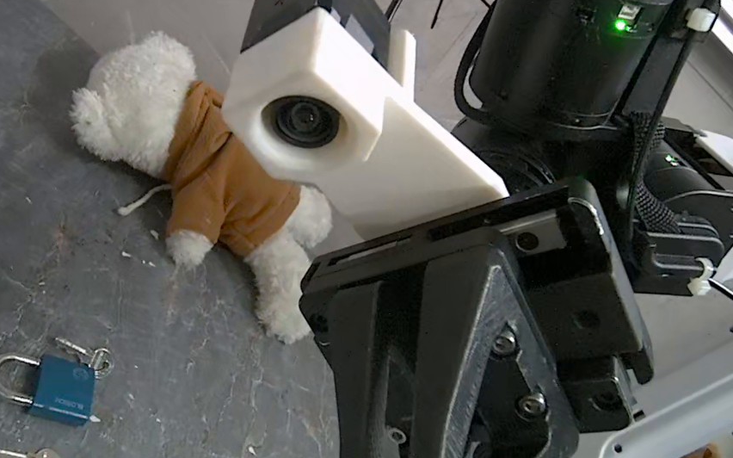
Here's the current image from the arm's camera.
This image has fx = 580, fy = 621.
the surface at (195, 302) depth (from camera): 51 cm.
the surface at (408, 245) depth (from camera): 18 cm.
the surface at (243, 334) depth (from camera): 53 cm.
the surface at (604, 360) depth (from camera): 18 cm.
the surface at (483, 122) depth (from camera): 25 cm.
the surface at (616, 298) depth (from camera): 17 cm.
